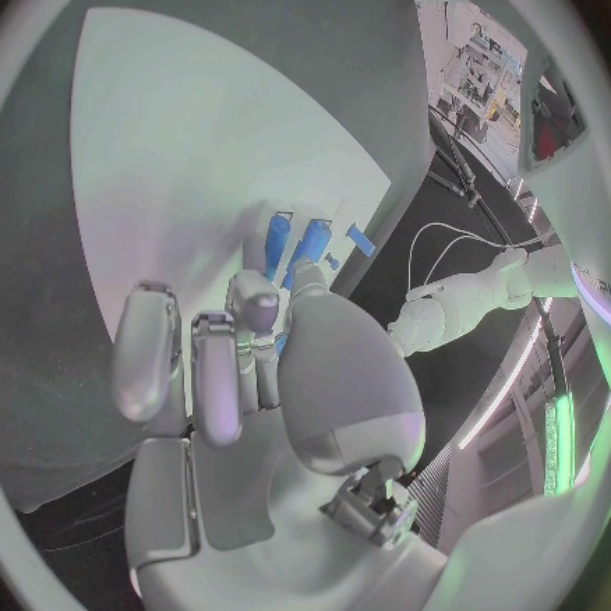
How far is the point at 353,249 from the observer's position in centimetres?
38.4

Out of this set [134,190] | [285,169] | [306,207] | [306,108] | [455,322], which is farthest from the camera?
[455,322]

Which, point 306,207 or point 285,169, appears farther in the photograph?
point 306,207

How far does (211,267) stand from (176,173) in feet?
0.207

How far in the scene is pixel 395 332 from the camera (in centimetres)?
38.7

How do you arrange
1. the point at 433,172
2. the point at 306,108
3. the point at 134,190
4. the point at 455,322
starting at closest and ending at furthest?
the point at 134,190
the point at 306,108
the point at 455,322
the point at 433,172

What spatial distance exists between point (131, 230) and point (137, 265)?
0.73 inches

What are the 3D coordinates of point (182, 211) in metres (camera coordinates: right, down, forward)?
(-0.065, -0.040, 0.081)

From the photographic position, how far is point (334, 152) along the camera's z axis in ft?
0.471

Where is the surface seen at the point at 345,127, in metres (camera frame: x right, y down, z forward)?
(0.037, -0.123, 0.134)

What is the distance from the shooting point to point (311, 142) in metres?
0.119

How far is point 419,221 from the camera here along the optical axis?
640 millimetres

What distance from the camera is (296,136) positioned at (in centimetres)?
10.6

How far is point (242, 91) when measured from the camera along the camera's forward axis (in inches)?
2.52

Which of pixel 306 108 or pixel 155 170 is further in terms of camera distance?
pixel 306 108

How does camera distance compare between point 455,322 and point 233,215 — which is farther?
point 455,322

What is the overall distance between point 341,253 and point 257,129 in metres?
0.250

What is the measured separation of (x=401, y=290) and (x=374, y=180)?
1.949 feet

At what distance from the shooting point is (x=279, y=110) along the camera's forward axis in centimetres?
8.6

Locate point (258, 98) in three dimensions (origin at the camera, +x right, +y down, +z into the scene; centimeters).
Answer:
(-2.2, -8.7, 7.2)

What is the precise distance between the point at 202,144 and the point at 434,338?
1.438ft

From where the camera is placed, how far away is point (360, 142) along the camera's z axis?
0.164 m

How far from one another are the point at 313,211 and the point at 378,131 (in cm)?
11.8
